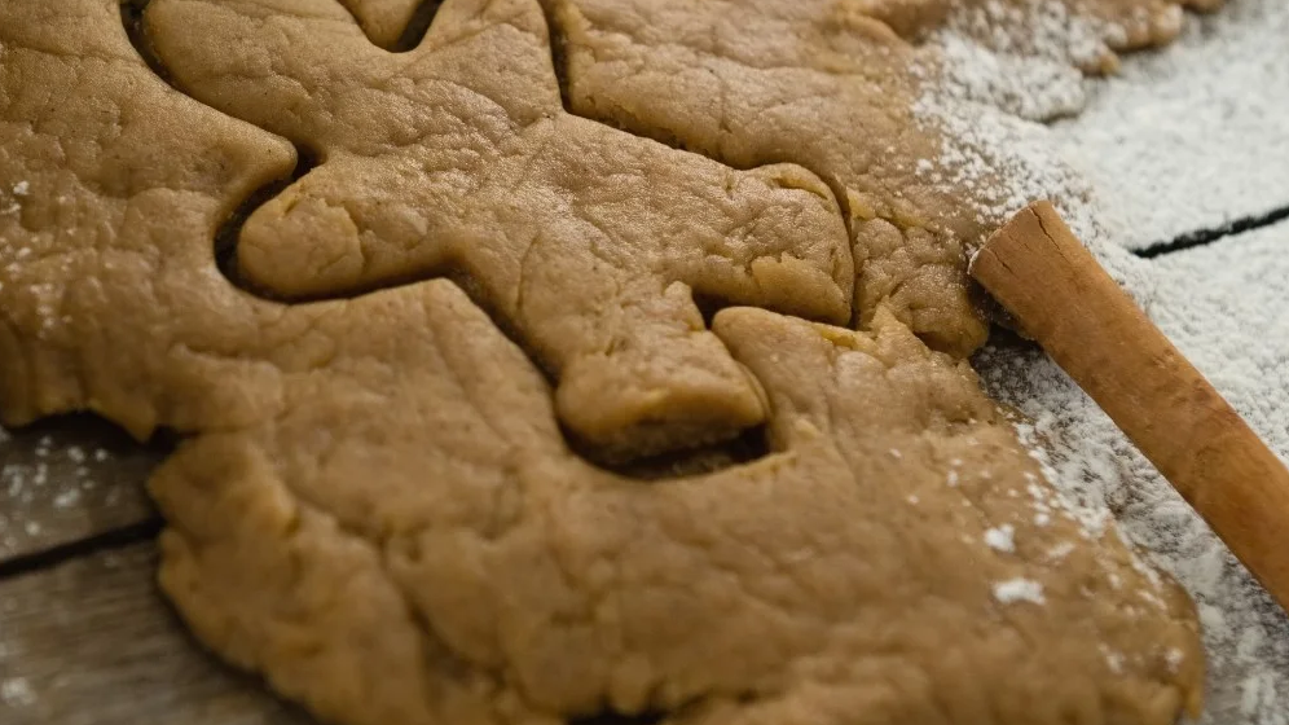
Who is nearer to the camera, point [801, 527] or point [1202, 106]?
Point [801, 527]
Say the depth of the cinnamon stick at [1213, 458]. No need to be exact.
Around 31 cm
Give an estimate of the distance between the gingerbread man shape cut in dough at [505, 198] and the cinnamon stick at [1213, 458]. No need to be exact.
Around 9 cm
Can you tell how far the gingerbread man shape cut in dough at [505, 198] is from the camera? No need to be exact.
Around 32 cm
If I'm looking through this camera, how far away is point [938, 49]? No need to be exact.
Around 37 cm
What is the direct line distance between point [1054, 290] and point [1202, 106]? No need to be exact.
Around 7 cm
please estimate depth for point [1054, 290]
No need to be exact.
Around 32 cm
